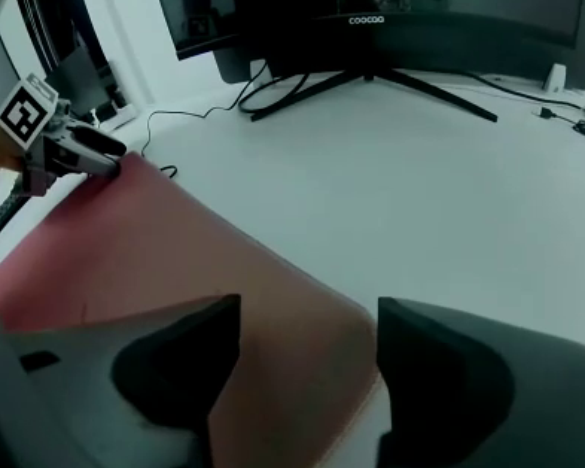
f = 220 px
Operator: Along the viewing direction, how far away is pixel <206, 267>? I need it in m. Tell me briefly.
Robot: From the viewpoint of this photo, pixel <206, 267> is 0.16 m away.
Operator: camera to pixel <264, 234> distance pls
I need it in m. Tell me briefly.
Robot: Along the camera's viewing axis, pixel <264, 234> is 0.17 m out.
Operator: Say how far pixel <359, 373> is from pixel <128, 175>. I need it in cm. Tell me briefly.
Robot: Pixel <128, 175> lies at a distance from pixel <359, 373> of about 34 cm.
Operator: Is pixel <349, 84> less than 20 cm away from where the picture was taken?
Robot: no
